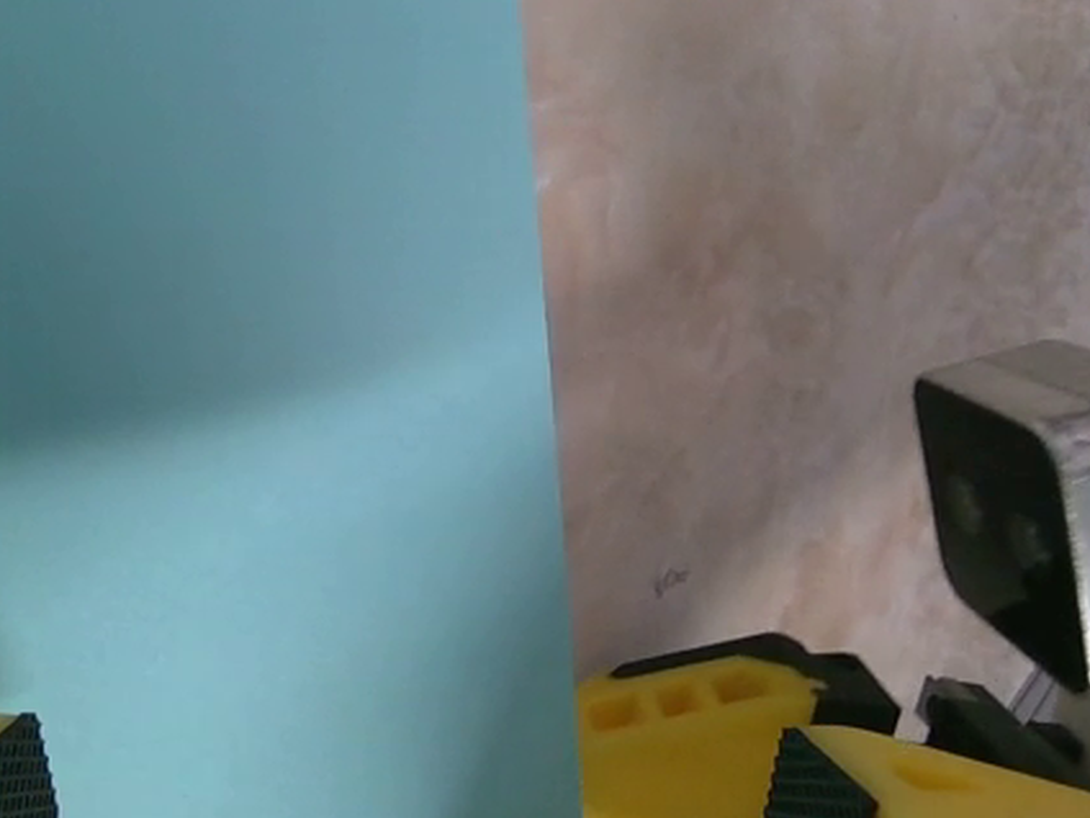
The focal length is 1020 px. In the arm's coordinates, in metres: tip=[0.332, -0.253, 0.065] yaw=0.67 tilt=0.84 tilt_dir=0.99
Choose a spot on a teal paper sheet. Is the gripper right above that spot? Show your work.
Teal paper sheet: pixel (101, 124)
Where the gripper would land: (184, 649)
Gap right in the image ≈ -0.006 m
Gap up in the image ≈ 0.060 m
Image right, in the arm's axes = (cos(yaw), sin(yaw)) = (cos(0.67), sin(0.67)) = (0.784, 0.621)
Image up, in the arm's axes = (-sin(yaw), cos(yaw)) = (-0.621, 0.784)
Move = gap right · image right + gap up · image up = -0.006 · (0.784, 0.621) + 0.060 · (-0.621, 0.784) = (-0.042, 0.043) m
New position = tip + move = (0.332, -0.253) + (-0.042, 0.043) = (0.290, -0.210) m
Distance to move = √((-0.042)² + 0.043²) = 0.060 m
Lined up (within 0.02 m)? 0.060 ≥ 0.02, so no
